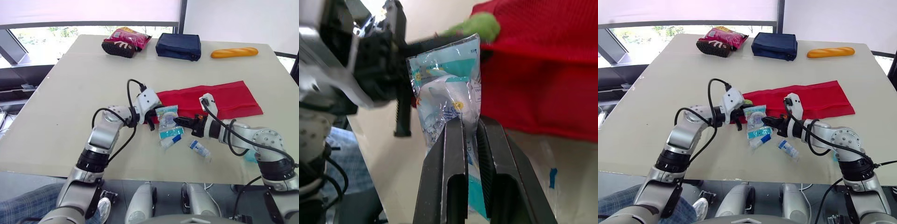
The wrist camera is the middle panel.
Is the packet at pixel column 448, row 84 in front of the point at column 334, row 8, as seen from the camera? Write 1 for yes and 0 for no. 1
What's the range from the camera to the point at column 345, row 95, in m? Close to 0.167 metres.
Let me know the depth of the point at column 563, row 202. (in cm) 11.9 centimetres or so.
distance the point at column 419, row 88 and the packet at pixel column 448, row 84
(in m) Around 0.032 metres, point to point.
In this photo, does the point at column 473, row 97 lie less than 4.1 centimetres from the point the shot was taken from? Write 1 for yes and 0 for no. 0
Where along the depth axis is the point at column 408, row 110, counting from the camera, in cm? The camera is 16.7 centimetres from the point at column 408, row 110.
